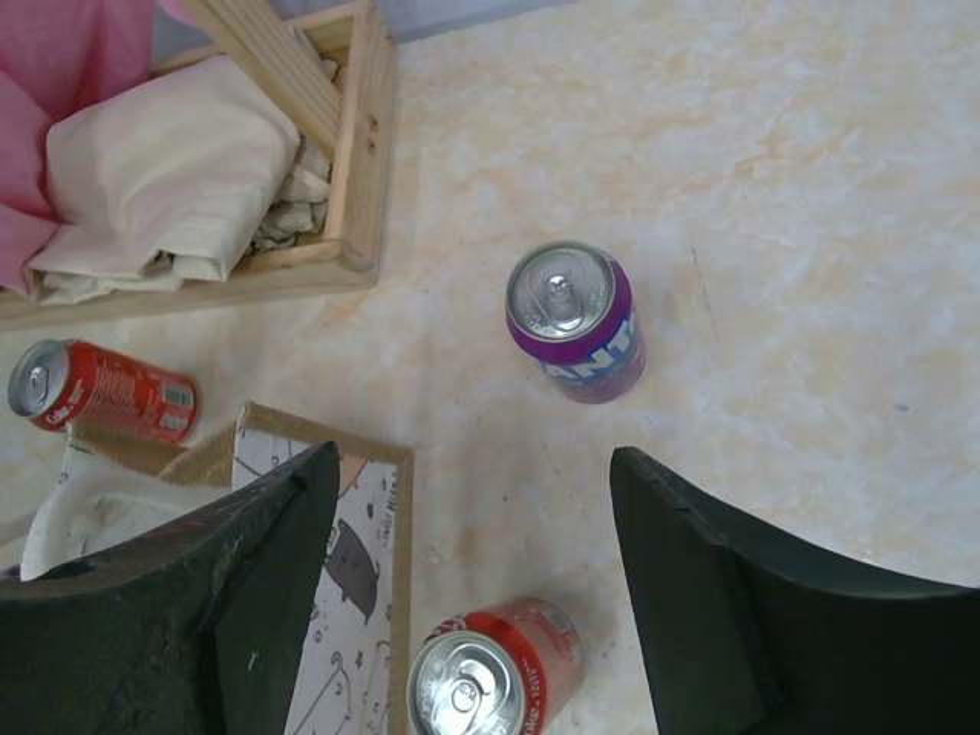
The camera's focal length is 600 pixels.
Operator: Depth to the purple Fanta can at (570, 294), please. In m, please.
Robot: 0.290 m
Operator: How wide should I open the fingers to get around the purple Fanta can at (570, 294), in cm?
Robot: 6.1 cm
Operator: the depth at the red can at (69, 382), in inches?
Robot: 15.3 in
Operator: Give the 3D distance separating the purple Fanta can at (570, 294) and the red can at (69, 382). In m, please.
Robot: 0.331 m
